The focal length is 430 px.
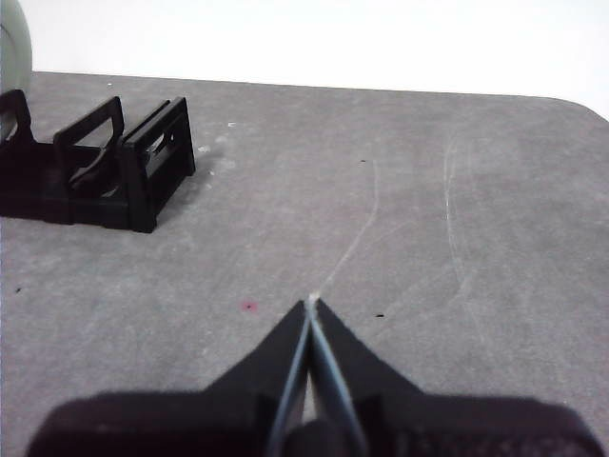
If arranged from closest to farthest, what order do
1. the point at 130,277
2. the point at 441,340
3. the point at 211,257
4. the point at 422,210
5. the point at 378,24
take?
1. the point at 441,340
2. the point at 130,277
3. the point at 211,257
4. the point at 422,210
5. the point at 378,24

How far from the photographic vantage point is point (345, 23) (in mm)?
660

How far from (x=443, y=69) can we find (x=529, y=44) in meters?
0.13

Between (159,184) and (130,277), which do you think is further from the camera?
(159,184)

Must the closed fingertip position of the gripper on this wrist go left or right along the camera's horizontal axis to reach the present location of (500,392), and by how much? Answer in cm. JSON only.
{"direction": "right", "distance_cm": 10.6}

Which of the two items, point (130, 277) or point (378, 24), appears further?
point (378, 24)

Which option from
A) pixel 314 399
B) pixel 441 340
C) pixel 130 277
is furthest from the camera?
pixel 130 277

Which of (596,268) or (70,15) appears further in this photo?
(70,15)

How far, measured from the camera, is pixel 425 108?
64.8cm

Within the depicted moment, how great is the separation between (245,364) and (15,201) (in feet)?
1.17

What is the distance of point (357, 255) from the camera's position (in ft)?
1.12

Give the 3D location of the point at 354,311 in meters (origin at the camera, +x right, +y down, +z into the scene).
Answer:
(0.029, 0.058, 0.291)

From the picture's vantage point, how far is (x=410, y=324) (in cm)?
28.4

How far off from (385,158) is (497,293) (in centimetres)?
22.7

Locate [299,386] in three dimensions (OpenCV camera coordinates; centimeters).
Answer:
(-0.3, 3.8, 10.4)

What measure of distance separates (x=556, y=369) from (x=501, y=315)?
4.7 centimetres

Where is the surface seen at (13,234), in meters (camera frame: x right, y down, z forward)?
(-0.240, 0.006, 0.347)

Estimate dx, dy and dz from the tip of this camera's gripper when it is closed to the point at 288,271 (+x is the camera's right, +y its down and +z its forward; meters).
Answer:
(-0.017, 0.008, 0.189)

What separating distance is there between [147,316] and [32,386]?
0.07 m

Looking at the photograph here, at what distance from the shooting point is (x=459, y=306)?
299mm

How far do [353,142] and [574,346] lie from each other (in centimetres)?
33.3

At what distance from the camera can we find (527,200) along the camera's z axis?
0.42 metres

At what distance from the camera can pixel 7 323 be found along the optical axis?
0.887 ft

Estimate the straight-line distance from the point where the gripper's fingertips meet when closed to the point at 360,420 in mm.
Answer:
66

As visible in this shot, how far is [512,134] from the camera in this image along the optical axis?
56.6cm

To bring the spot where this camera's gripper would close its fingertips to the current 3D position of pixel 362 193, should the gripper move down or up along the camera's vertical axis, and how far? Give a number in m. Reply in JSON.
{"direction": "up", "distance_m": 0.059}

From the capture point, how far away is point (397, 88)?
0.71 meters
